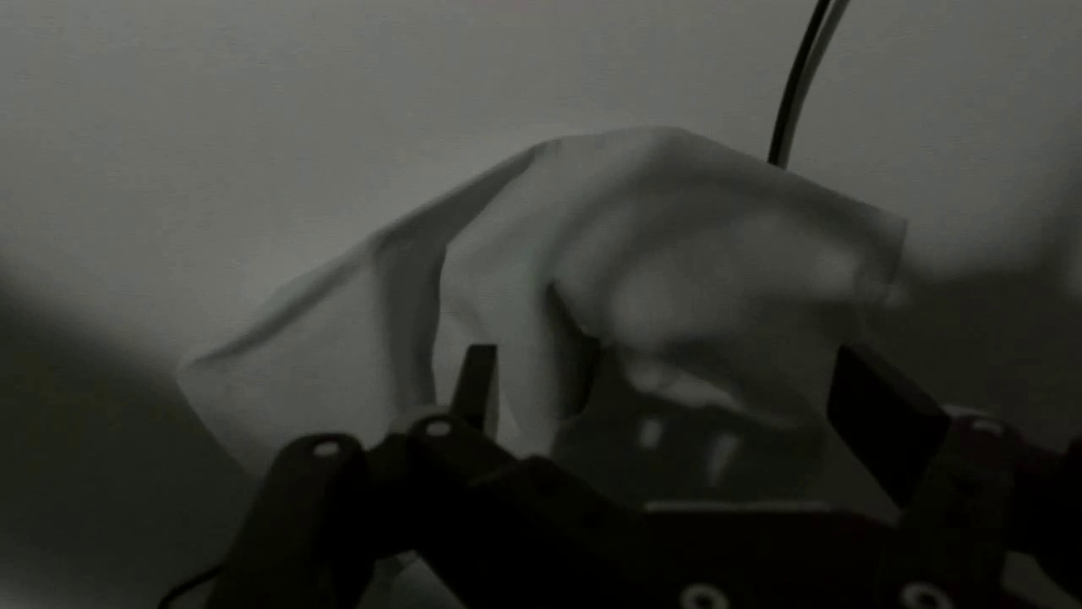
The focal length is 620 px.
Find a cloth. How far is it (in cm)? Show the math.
Location: (636, 250)
Endpoints: (279, 293), (860, 318)
Span in the image = sqrt((860 - 279)^2 + (318 - 293)^2) = 582 px
True span: about 21.1 cm
Distance from the camera = focal length * true span / span in the image = 620 * 21.1 / 582 = 22.5 cm
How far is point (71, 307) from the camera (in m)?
0.24
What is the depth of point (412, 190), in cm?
22.7
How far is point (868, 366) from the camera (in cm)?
14.4
